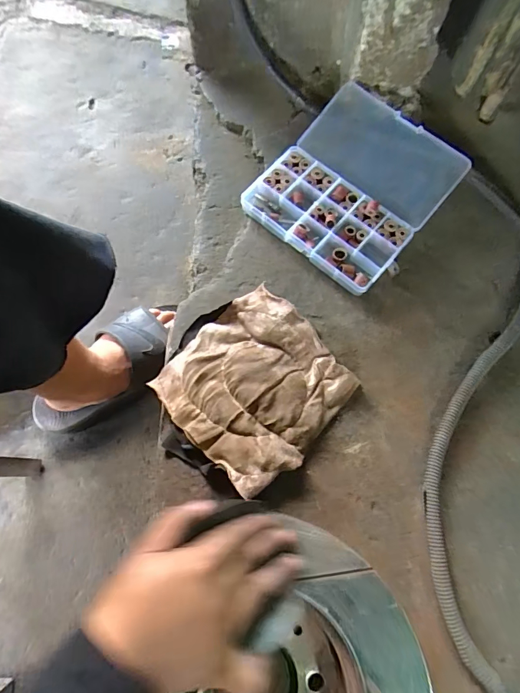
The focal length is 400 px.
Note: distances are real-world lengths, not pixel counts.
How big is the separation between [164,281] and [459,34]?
0.507 metres

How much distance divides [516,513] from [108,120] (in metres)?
0.896

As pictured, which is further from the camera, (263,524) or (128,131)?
(128,131)

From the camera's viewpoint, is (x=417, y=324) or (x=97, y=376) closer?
(x=417, y=324)

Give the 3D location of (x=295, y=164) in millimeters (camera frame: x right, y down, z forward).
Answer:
(41, -208, 460)

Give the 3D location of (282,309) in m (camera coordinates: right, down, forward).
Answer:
(0.022, -0.037, 0.404)

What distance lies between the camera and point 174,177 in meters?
0.743

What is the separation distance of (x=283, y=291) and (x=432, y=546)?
28.0 cm

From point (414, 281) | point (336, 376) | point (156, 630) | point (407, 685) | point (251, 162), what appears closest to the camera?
point (156, 630)

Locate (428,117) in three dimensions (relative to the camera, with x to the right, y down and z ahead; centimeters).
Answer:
(21.3, -28.9, 51.0)

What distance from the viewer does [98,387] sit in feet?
1.730

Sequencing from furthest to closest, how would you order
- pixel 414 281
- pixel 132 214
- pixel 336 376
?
pixel 132 214
pixel 414 281
pixel 336 376

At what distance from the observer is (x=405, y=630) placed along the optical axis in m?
0.308

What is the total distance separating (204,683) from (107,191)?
29.02 inches

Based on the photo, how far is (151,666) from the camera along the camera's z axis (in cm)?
23.9

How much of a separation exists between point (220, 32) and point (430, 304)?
40.2cm

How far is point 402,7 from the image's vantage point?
1.294ft

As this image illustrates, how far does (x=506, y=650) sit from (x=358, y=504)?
16.4 cm

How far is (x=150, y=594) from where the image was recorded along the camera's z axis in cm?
24.5

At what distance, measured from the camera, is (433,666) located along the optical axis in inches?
13.31

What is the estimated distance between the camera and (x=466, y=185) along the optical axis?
458mm

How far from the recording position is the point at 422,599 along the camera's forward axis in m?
0.351

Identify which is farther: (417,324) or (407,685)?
(417,324)
